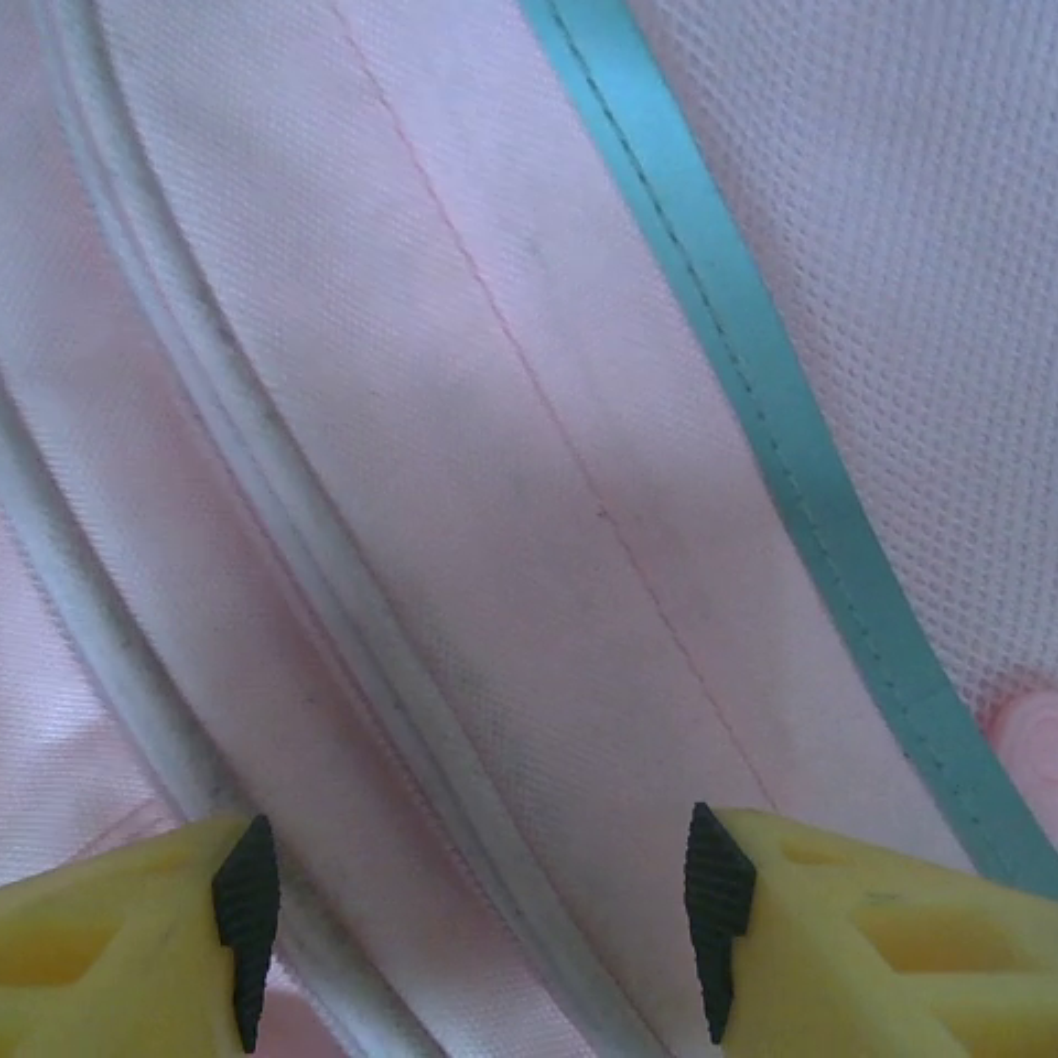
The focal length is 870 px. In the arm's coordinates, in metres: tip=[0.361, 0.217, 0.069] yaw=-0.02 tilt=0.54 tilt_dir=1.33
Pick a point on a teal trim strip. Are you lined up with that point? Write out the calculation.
Teal trim strip: at (591, 42)
Going straight down, the gripper lands at: (467, 828)
Offset right in the image ~ 0.014 m
Offset up in the image ~ 0.090 m
Image right, in the arm's axes = (cos(yaw), sin(yaw)) = (cos(-0.02), sin(-0.02)) = (1.000, -0.020)
Image up, in the arm's axes = (-sin(yaw), cos(yaw)) = (0.020, 1.000)
Move = offset right * image right + offset up * image up = 0.014 * (1.000, -0.020) + 0.090 * (0.020, 1.000) = (0.016, 0.090) m
Target = tip + move = (0.361, 0.217) + (0.016, 0.090) = (0.377, 0.307) m
Distance to move = sqrt(0.016**2 + 0.090**2) = 0.091 m
Lined up (within 0.02 m)? 0.091 >= 0.02, so no
